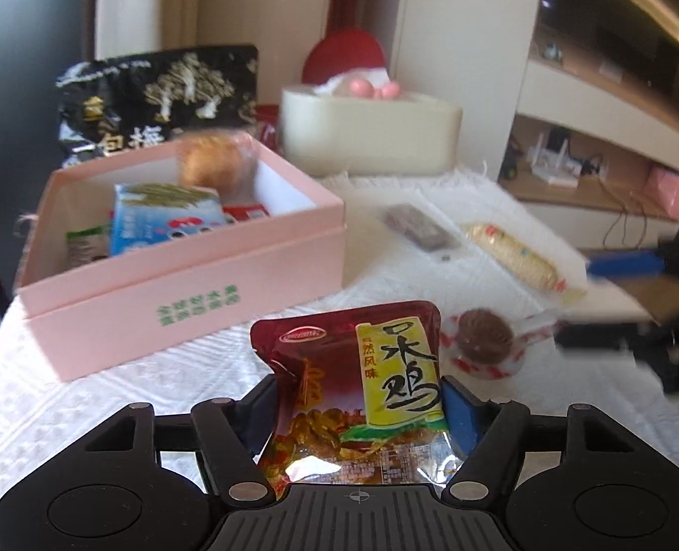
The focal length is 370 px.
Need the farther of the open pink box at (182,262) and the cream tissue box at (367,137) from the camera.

The cream tissue box

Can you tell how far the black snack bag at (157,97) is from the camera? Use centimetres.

34.2 cm

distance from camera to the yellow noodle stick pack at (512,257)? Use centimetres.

30.0 cm

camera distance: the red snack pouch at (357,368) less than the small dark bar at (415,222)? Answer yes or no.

Yes

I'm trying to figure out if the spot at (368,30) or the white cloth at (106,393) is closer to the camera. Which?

The white cloth at (106,393)

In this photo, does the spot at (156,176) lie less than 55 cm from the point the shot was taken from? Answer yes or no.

Yes

